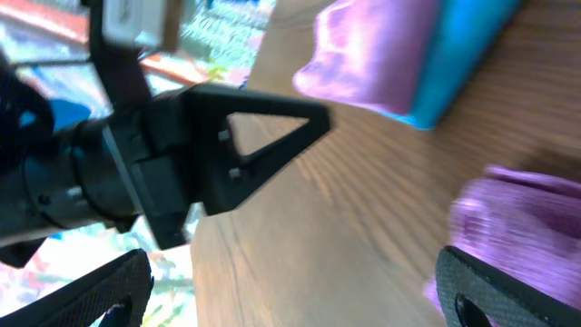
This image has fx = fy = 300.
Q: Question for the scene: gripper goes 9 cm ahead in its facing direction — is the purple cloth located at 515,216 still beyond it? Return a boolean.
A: False
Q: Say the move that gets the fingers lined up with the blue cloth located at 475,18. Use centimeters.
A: right 12.7, up 7.8
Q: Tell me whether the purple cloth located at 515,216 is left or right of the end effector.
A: right
